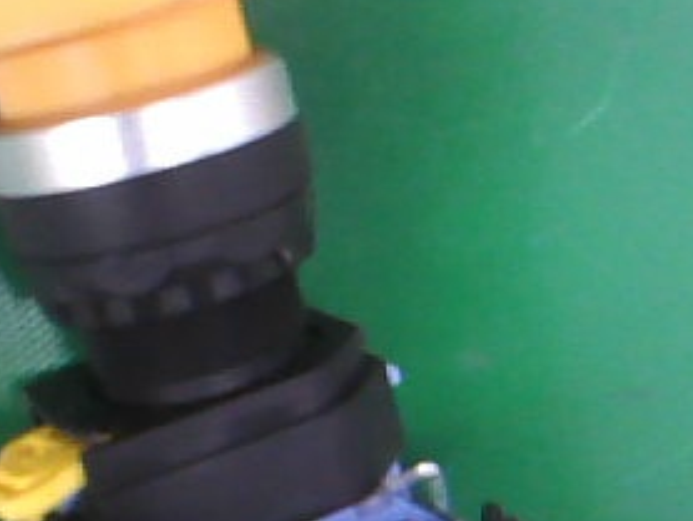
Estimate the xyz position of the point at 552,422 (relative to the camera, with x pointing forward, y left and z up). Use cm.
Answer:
(13.7, -2.3, -1.8)

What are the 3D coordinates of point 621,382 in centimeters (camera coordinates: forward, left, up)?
(14.0, -3.1, -1.4)

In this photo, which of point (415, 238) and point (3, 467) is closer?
point (3, 467)

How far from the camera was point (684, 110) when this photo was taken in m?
0.138

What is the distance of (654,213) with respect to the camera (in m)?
0.138

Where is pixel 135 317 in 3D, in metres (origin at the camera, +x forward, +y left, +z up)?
(0.101, 0.018, -0.005)

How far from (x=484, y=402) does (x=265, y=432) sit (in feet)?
0.120

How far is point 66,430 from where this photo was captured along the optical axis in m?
0.108

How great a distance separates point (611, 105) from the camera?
0.135 meters

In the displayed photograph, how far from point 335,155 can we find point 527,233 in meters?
0.023

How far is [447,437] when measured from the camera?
0.134 meters

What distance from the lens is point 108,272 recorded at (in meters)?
0.099

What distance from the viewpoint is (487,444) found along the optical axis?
13.5 cm

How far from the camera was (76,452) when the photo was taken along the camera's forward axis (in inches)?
4.13

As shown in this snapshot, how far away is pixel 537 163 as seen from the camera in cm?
13.2

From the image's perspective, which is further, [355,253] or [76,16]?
[355,253]

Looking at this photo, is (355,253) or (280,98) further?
(355,253)

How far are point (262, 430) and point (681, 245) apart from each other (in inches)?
2.32

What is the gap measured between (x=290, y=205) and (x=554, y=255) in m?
0.041
